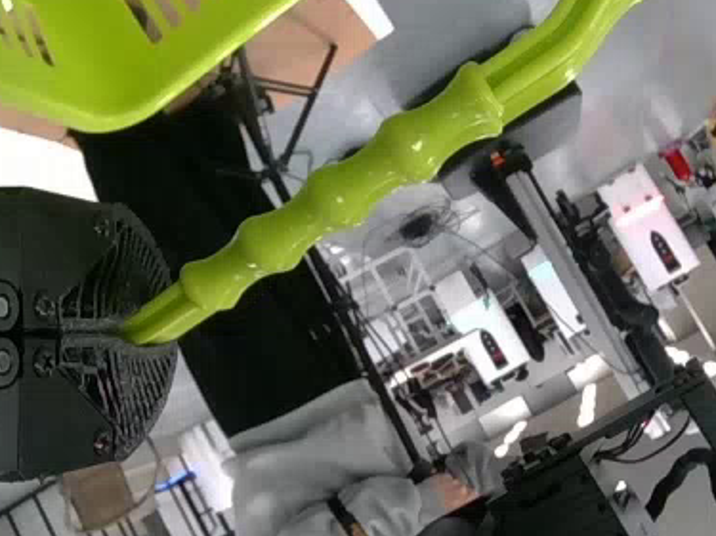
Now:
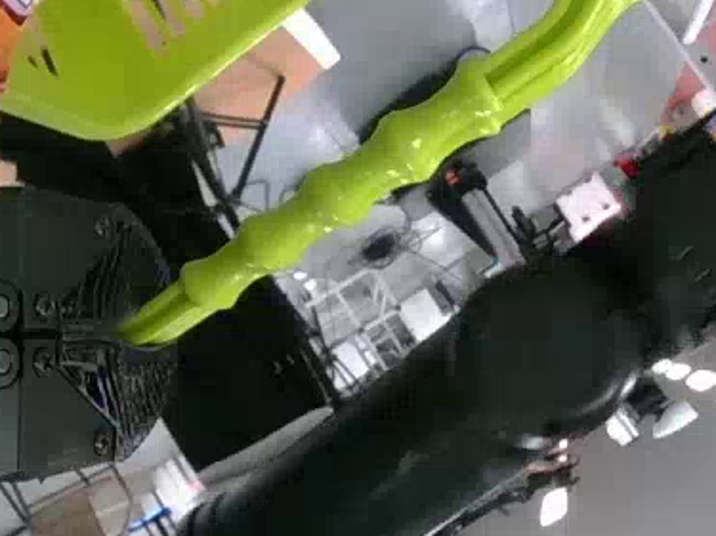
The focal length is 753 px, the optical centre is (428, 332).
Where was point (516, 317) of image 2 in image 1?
moved
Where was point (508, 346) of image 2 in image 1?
moved
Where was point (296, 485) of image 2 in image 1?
moved
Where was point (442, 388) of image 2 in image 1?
moved
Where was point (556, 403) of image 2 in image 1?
moved
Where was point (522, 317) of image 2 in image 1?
moved
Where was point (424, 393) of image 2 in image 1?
moved
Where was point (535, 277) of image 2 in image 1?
moved
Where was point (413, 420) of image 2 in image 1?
moved
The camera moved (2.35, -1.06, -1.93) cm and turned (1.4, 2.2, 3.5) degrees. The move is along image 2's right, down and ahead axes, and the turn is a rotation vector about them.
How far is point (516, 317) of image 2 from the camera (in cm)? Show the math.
In image 1: it moved, so can't triangulate
Estimated depth ≈ 30.5 cm
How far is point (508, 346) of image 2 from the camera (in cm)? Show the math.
In image 1: it moved, so can't triangulate
Estimated depth ≈ 30.2 cm
